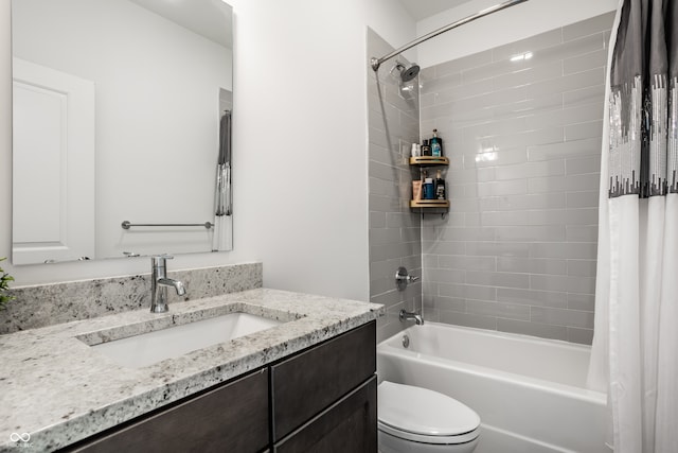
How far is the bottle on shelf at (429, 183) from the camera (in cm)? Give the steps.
Edges: (427, 170), (427, 199)
Actual size ≈ 19.9 cm
Apparent size = 199 - 170 = 29 px
Focal length ≈ 350 px
Distance from the camera = focal length × actual size / apparent size = 350 × 19.9 / 29 = 240.2 cm
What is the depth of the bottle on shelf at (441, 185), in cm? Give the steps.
Edges: (440, 170), (441, 200)
Actual size ≈ 20.8 cm
Apparent size = √((441 - 440)² + (200 - 170)²) = 30 px
Distance from the camera = focal length × actual size / apparent size = 350 × 20.8 / 30 = 242.7 cm
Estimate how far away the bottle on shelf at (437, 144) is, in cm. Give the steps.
Edges: (435, 128), (436, 157)
Actual size ≈ 19.8 cm
Apparent size = √((436 - 435)² + (157 - 128)²) = 29 px
Distance from the camera = focal length × actual size / apparent size = 350 × 19.8 / 29 = 239.0 cm
